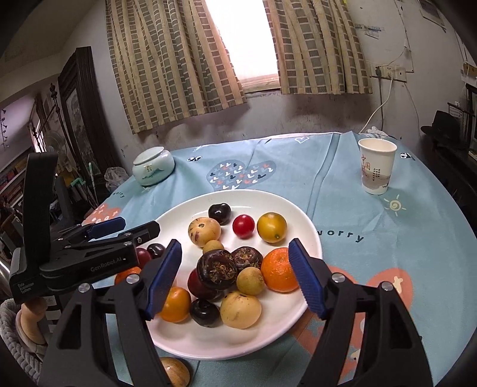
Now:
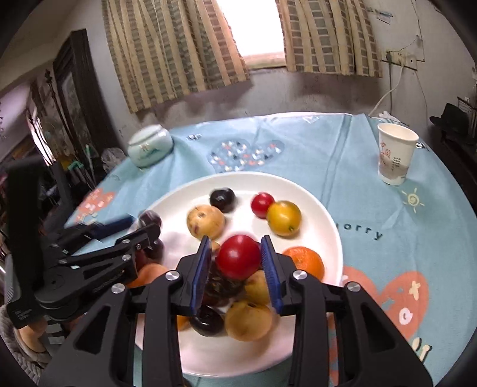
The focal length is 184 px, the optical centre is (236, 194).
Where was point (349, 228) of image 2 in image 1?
[332, 233]
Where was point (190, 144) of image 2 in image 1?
[190, 165]
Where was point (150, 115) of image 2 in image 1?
[151, 136]
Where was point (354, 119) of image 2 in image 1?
[342, 137]
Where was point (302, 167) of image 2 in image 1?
[291, 183]
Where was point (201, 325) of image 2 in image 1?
[199, 315]
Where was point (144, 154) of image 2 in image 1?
[148, 174]
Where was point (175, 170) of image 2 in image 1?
[177, 188]
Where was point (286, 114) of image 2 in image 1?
[280, 136]
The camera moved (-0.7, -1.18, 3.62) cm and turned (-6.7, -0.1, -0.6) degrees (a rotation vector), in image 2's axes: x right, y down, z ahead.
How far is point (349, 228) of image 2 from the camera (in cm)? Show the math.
Match in image 1: (332, 233)
Lens distortion: too large to triangulate
Depth ≈ 18.9 cm
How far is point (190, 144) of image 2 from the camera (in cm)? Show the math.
Match in image 1: (190, 165)
Lens distortion: small
With the camera's turn undone = (190, 165) rotated by (6.7, 0.1, 0.6) degrees = (190, 142)
Shift in y = 142 - 144 = -2 px, too small to triangulate
Depth ≈ 46.2 cm
